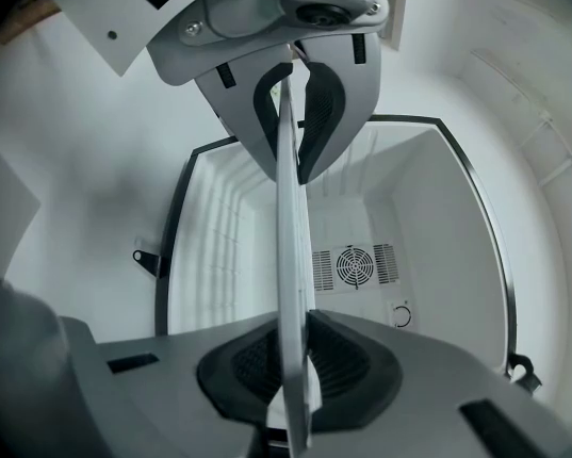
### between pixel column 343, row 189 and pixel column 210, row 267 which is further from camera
Pixel column 343, row 189.

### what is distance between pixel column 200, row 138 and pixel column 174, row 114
0.092 meters.

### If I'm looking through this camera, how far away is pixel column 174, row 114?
0.276 meters.

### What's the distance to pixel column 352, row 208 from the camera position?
0.391 meters.

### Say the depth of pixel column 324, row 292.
0.342 meters.

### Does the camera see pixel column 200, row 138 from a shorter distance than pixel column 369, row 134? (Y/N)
N.

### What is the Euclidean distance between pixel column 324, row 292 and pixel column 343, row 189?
0.248 meters.

